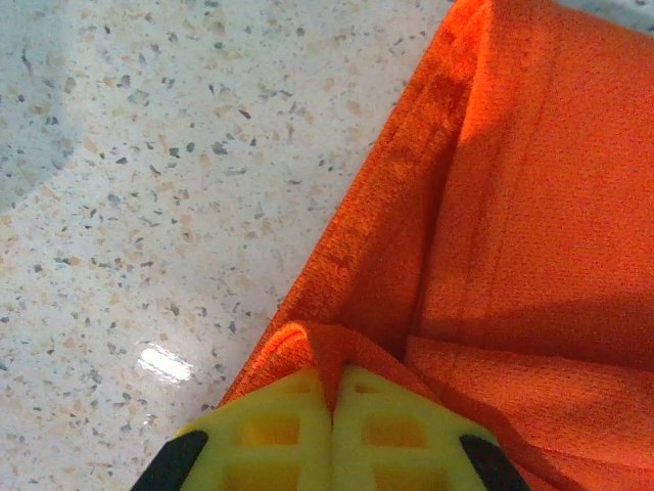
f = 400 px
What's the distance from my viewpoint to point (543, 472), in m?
0.103 meters

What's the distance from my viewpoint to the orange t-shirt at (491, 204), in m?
0.098 meters

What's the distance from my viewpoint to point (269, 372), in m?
0.097 meters

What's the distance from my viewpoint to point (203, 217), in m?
0.109 meters

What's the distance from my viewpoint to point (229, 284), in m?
0.111 meters

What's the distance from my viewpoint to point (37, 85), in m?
0.105 meters

